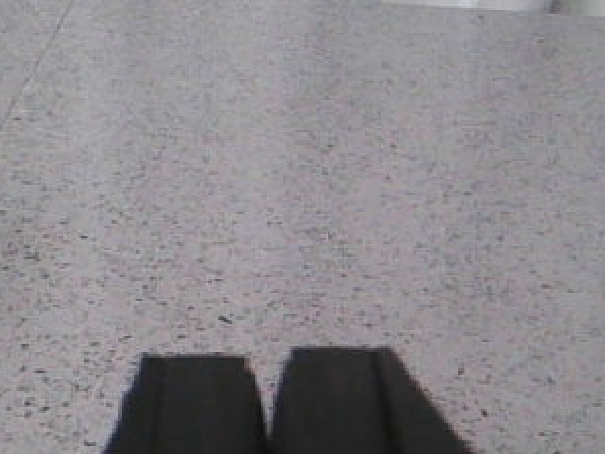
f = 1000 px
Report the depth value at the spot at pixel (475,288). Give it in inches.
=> around 16.5 inches
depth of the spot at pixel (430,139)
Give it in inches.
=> around 20.6 inches
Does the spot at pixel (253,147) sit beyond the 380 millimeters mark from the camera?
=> yes
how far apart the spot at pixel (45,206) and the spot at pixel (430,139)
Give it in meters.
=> around 0.202 meters
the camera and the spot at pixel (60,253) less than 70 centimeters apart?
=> yes
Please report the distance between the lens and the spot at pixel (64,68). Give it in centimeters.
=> around 55.9 centimeters
